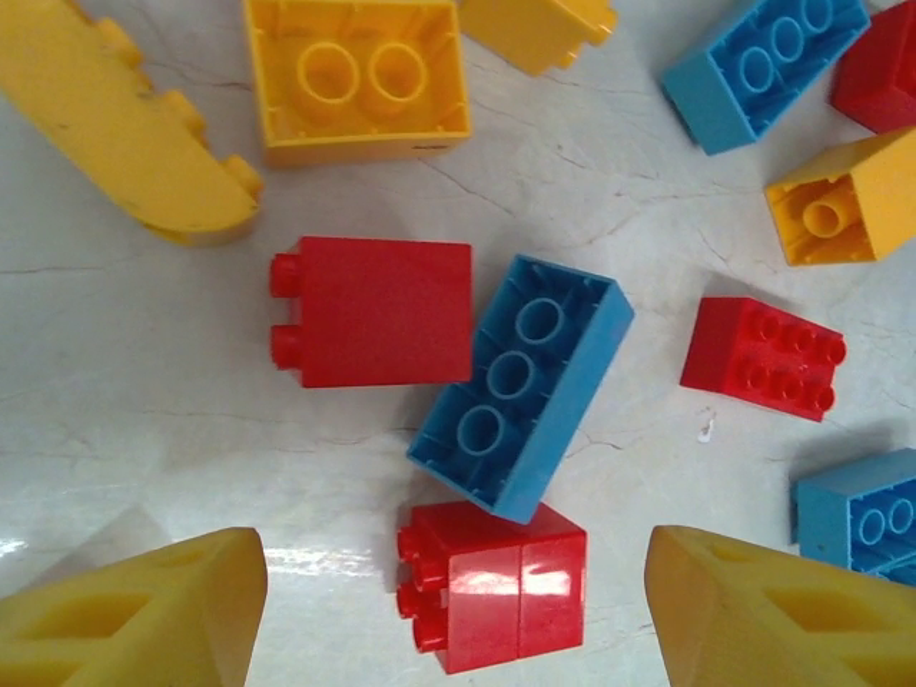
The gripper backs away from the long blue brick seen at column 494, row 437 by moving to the left.
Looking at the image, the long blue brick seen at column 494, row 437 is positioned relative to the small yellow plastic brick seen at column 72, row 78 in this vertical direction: down.
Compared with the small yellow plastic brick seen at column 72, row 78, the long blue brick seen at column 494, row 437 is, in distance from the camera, farther.
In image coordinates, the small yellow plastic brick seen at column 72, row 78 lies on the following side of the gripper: left.
